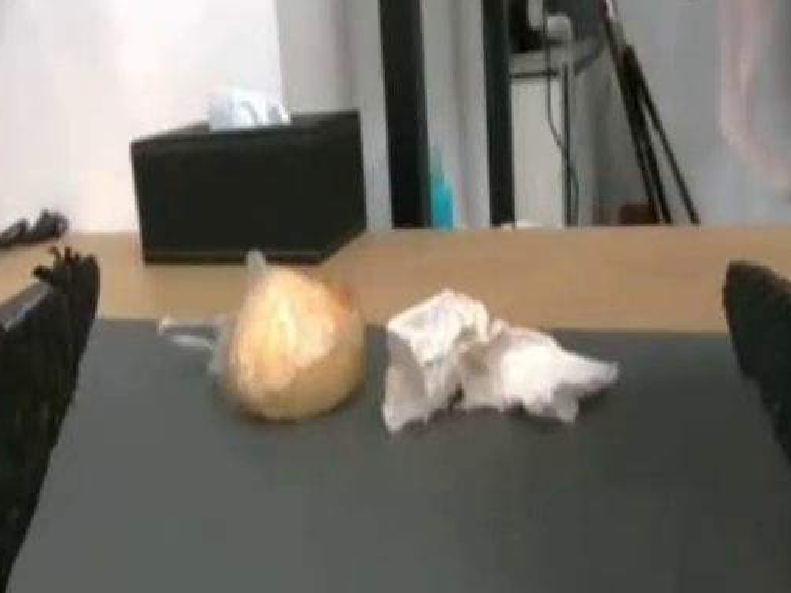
the beige ball at column 298, row 349_width (cm) ... 7.6
